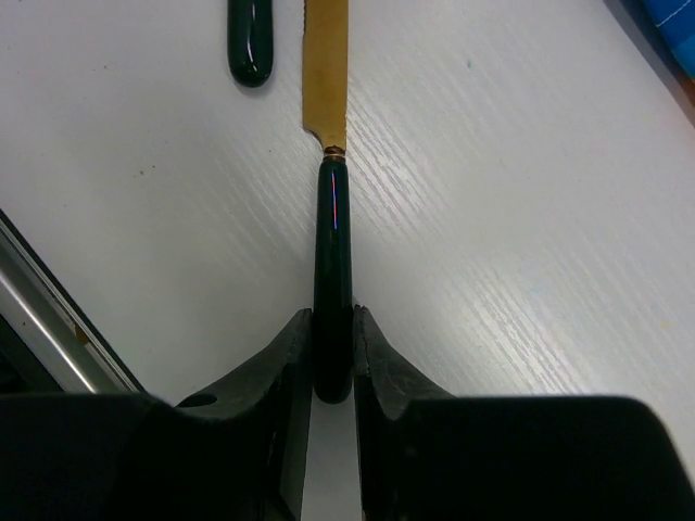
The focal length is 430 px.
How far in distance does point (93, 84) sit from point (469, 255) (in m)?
0.14

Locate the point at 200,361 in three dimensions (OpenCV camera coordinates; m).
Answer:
(-0.053, 0.035, 0.153)

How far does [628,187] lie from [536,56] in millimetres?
55

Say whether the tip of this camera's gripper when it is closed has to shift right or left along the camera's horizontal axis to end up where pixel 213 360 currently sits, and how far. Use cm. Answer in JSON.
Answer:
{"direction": "left", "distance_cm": 4.3}

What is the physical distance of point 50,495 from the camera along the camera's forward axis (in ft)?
0.10

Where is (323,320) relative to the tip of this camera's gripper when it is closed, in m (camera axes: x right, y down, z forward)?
(-0.004, 0.000, -0.006)

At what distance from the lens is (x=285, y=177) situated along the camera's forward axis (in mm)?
149

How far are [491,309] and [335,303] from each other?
5.6 centimetres

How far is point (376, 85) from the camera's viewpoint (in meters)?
0.15

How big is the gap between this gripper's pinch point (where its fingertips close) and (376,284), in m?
0.02

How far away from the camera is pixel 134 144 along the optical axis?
0.15 m

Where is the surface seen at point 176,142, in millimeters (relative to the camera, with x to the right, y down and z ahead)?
(-60, -42, 148)

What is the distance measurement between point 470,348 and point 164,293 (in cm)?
11.0

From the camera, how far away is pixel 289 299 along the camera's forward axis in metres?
0.15

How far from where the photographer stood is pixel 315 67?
5.70 inches

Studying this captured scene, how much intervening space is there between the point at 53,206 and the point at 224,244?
0.203 ft

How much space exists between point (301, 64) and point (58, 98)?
0.09 m

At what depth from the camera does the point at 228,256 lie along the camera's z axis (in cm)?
15.1

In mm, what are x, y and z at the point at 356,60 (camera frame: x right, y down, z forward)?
(2, -70, 146)

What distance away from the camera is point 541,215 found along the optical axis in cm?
14.9

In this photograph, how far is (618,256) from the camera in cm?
15.0

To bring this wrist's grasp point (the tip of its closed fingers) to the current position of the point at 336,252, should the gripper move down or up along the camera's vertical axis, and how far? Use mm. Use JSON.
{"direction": "up", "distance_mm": 23}
